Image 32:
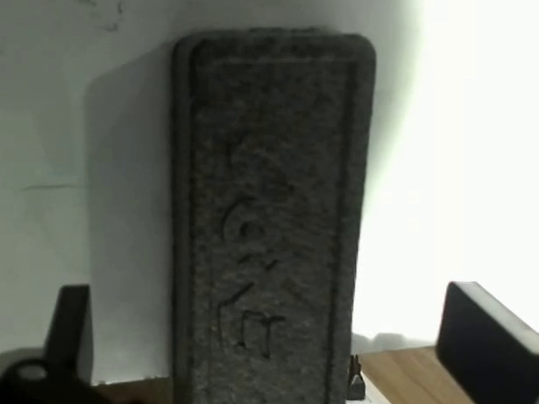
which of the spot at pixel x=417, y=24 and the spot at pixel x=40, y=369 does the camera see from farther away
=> The spot at pixel x=417, y=24.
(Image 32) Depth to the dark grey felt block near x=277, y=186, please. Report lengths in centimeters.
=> 19.1 cm.
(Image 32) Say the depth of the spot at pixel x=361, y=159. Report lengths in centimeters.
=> 19.4 cm.
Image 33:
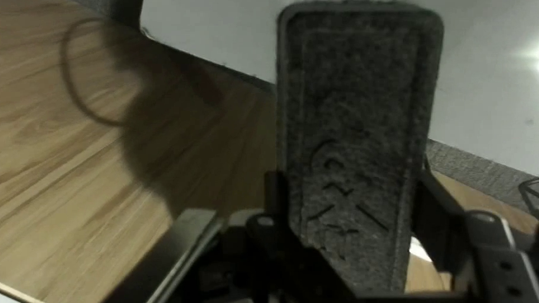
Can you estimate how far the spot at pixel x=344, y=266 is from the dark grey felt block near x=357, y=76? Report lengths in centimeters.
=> 7.5 cm.
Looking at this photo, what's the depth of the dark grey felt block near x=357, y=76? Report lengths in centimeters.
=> 14.6 cm.
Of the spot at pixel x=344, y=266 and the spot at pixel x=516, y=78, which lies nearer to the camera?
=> The spot at pixel x=344, y=266.
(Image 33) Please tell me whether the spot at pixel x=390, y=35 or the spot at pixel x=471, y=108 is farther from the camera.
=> The spot at pixel x=471, y=108.
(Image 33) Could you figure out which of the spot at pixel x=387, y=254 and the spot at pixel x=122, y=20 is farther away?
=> The spot at pixel x=122, y=20.
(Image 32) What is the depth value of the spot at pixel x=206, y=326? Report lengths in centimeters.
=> 19.3 cm.
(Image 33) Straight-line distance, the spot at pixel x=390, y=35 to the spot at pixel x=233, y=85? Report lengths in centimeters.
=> 99.6 cm.
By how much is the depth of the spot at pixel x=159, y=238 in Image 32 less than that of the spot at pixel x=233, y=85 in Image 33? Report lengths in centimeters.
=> 91.4 cm.
